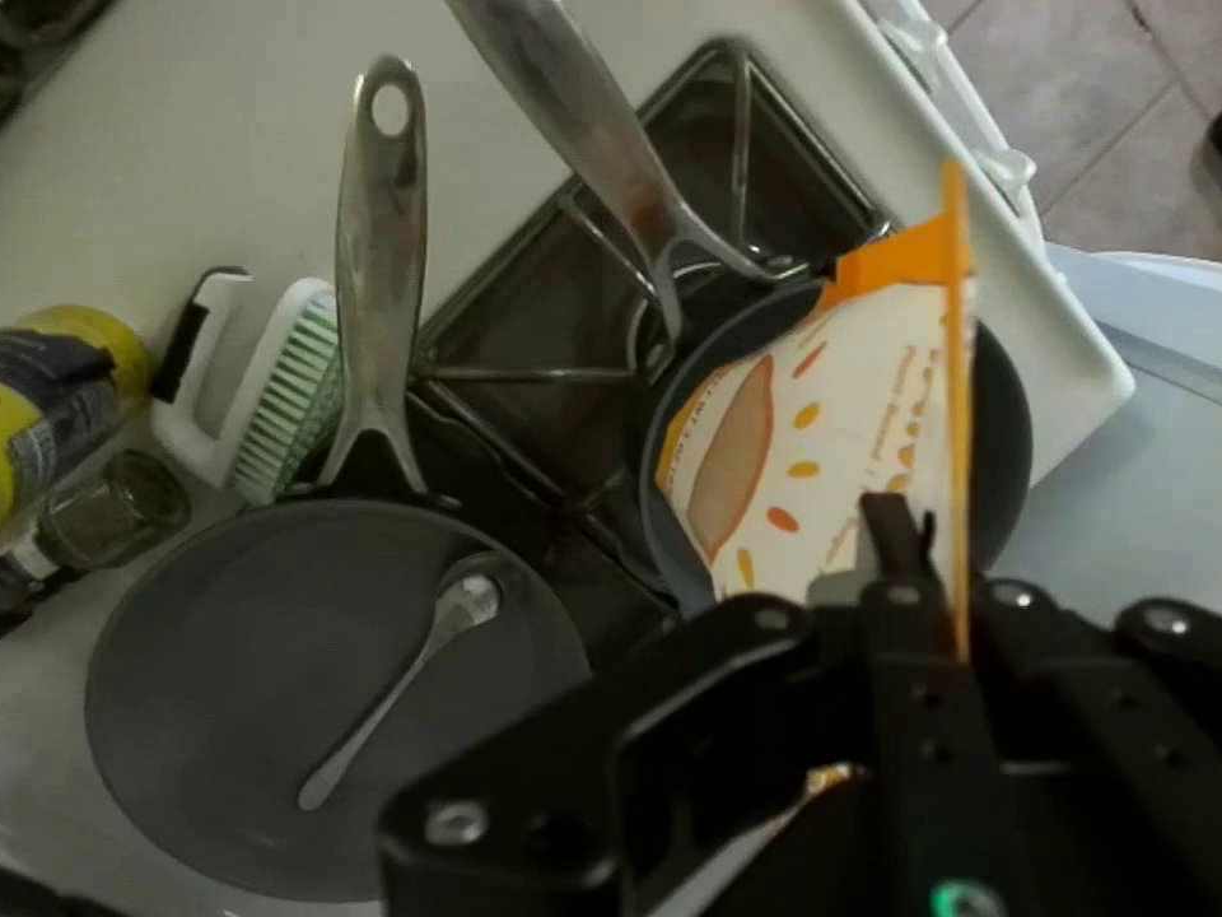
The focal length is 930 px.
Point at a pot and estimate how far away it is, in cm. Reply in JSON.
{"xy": [1001, 422], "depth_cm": 38.1}
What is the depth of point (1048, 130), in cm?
147.1
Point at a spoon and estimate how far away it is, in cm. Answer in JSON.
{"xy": [401, 688], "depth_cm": 43.8}
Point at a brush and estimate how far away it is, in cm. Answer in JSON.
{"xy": [284, 395], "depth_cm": 39.5}
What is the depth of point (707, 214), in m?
0.449
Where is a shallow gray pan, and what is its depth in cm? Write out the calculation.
Position in the image: (241, 638)
Opposite edges: (157, 844), (463, 523)
Size in the image = √((463 − 157)² + (844 − 523)²) = 443 px
Actual size ≈ 19.0 cm
Depth = focal length × actual size ÷ size in the image = 930 × 19.0 ÷ 443 = 39.9 cm
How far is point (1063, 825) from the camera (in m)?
0.088
